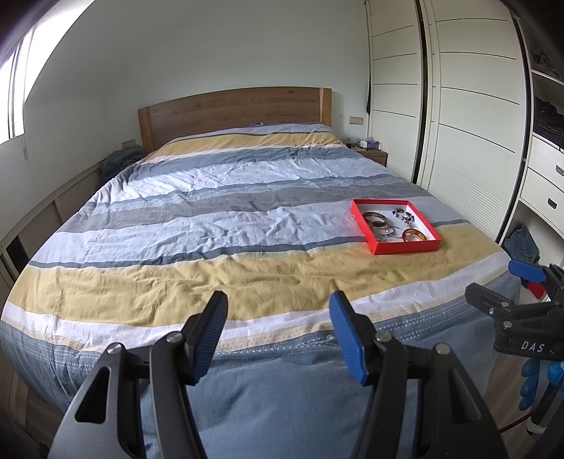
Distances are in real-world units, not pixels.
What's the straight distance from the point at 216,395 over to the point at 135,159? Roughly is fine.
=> approx. 2.10 metres
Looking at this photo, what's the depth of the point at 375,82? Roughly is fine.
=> approx. 1.68 metres
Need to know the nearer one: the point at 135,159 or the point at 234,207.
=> the point at 234,207
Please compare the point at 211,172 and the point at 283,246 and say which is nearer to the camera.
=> the point at 283,246
